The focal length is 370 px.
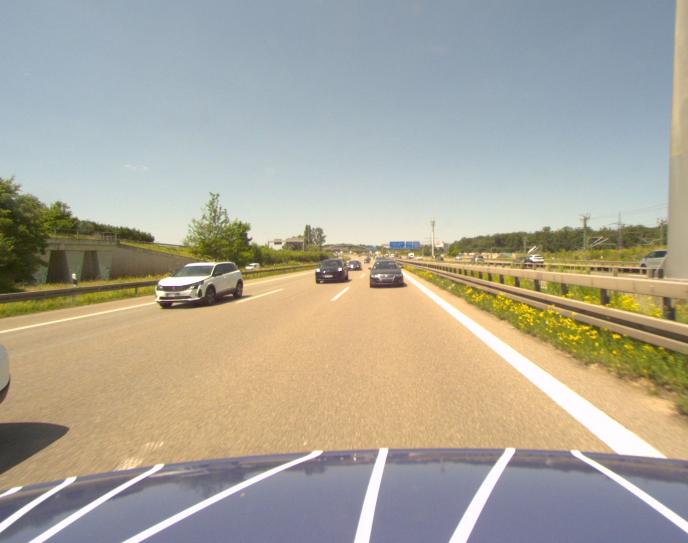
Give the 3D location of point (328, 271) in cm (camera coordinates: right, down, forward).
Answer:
(-91, 0, 2476)

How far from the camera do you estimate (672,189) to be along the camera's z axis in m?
5.43

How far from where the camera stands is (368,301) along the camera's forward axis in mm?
14516

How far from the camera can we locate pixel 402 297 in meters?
15.5

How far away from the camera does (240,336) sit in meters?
8.74

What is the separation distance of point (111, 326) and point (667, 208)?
13261 mm

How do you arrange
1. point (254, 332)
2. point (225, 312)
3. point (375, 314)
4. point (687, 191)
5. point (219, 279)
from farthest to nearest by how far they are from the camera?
point (219, 279), point (225, 312), point (375, 314), point (254, 332), point (687, 191)

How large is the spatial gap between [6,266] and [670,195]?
3011 centimetres

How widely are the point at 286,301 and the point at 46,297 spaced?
893cm

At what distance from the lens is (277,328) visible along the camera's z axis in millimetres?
9687

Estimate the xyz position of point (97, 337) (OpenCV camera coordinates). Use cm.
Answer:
(-584, 158, 975)

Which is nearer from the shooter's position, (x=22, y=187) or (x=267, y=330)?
(x=267, y=330)

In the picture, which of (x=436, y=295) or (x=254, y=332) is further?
(x=436, y=295)

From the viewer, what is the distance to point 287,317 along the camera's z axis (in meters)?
11.2

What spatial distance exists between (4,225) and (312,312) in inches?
847

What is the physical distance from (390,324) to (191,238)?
41112mm

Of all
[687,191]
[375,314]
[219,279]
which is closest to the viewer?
[687,191]

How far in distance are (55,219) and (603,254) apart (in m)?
69.4

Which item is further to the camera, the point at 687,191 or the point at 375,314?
the point at 375,314

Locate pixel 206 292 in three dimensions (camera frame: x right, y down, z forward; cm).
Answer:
(-489, 74, 1424)

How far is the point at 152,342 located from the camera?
8.72 m

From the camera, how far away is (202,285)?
14288 millimetres

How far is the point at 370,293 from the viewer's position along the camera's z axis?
17.8 meters
